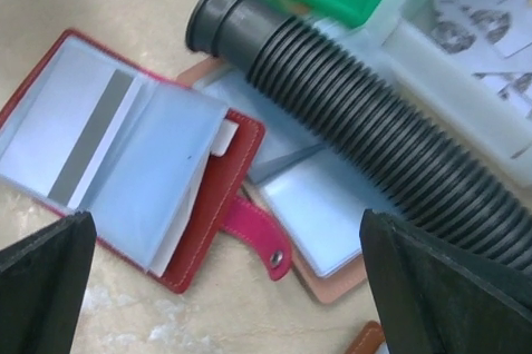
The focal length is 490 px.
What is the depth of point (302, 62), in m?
0.242
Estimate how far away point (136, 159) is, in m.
0.272
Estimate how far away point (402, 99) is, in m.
0.239
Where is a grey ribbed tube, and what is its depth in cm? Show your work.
Location: (450, 195)
Edge pixels: (371, 179), (422, 114)
Size in pixels = √((422 − 371)² + (179 − 114)²) = 83 px
Physical size ≈ 4.0 cm
Distance = focal length × physical size ÷ size in pixels = 490 × 4.0 ÷ 83 = 23.6 cm
